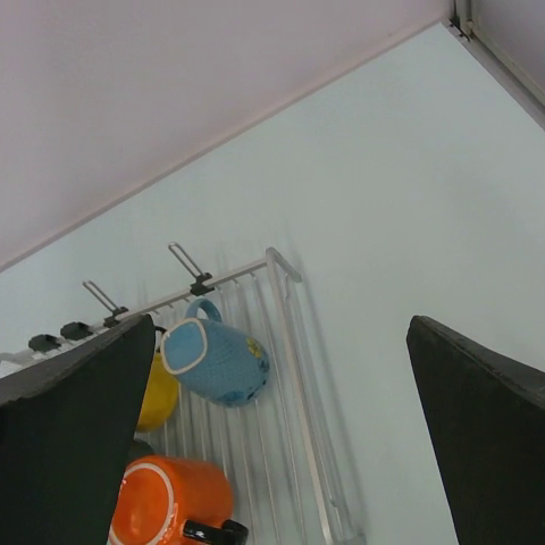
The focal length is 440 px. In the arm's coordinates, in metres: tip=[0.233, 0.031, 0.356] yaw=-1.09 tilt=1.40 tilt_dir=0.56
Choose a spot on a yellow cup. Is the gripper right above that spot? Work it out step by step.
Yellow cup: pixel (162, 386)
Going straight down, the gripper lands at: (419, 437)
Gap right in the picture ≈ -0.255 m
Gap up in the picture ≈ 0.058 m
Picture right, in the arm's axes = (cos(yaw), sin(yaw)) = (cos(-1.09), sin(-1.09)) = (0.462, -0.887)
Picture up, in the arm's axes = (-sin(yaw), cos(yaw)) = (0.887, 0.462)
Move = gap right × picture right + gap up × picture up = -0.255 × (0.462, -0.887) + 0.058 × (0.887, 0.462) = (-0.066, 0.253) m
Target = tip + move = (0.233, 0.031) + (-0.066, 0.253) = (0.167, 0.284) m
Length of the move = √((-0.066)² + 0.253²) = 0.261 m
Lined up (within 0.02 m)? 0.261 ≥ 0.02, so no
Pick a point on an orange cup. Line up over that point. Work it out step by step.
Orange cup: pixel (176, 500)
Going straight down, the gripper lands at: (419, 437)
Gap right in the picture ≈ -0.191 m
Gap up in the picture ≈ -0.056 m
Picture right, in the arm's axes = (cos(yaw), sin(yaw)) = (cos(-1.09), sin(-1.09)) = (0.462, -0.887)
Picture up, in the arm's axes = (-sin(yaw), cos(yaw)) = (0.887, 0.462)
Move = gap right × picture right + gap up × picture up = -0.191 × (0.462, -0.887) + (-0.056) × (0.887, 0.462) = (-0.138, 0.144) m
Target = tip + move = (0.233, 0.031) + (-0.138, 0.144) = (0.095, 0.175) m
Length of the move = √((-0.138)² + 0.144²) = 0.199 m
Lined up to begin with (within 0.02 m)? 0.199 ≥ 0.02, so no
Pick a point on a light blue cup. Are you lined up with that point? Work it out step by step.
Light blue cup: pixel (218, 362)
Going straight down, the gripper lands at: (419, 437)
Gap right in the picture ≈ -0.156 m
Gap up in the picture ≈ 0.060 m
Picture right, in the arm's axes = (cos(yaw), sin(yaw)) = (cos(-1.09), sin(-1.09)) = (0.462, -0.887)
Picture up, in the arm's axes = (-sin(yaw), cos(yaw)) = (0.887, 0.462)
Move = gap right × picture right + gap up × picture up = -0.156 × (0.462, -0.887) + 0.060 × (0.887, 0.462) = (-0.019, 0.166) m
Target = tip + move = (0.233, 0.031) + (-0.019, 0.166) = (0.214, 0.197) m
Length of the move = √((-0.019)² + 0.166²) = 0.167 m
Lined up (within 0.02 m)? 0.167 ≥ 0.02, so no
